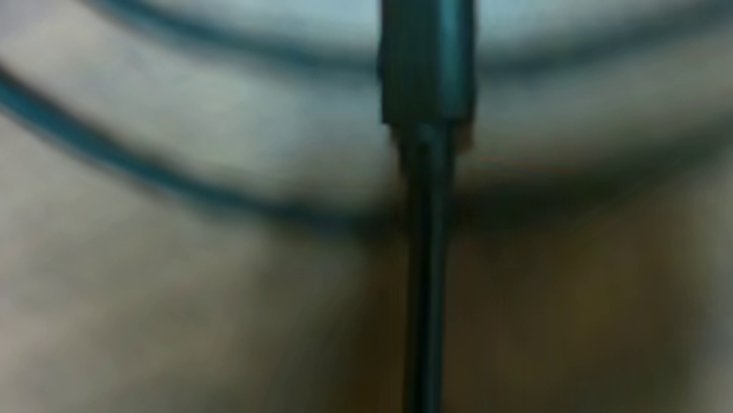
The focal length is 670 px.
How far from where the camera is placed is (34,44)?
9.6 cm

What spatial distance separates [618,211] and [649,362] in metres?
0.022

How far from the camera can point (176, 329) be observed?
97mm

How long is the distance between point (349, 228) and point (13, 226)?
0.047 m

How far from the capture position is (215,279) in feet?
0.315

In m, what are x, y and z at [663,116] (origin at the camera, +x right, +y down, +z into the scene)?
(0.040, -0.012, 0.087)

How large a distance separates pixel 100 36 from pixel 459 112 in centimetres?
4.9

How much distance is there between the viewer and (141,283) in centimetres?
9.7

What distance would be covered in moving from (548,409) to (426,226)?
0.105 ft

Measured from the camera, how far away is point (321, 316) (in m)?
0.095

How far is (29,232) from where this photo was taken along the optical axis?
0.323 feet

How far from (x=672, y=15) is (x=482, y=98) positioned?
1.06 inches

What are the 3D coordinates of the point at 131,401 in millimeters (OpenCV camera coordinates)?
(-34, 29, 99)

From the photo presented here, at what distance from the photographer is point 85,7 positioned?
0.094 m

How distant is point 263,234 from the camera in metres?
0.095

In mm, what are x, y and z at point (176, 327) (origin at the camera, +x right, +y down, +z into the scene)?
(-27, 17, 97)

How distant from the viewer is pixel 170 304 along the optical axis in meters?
0.097
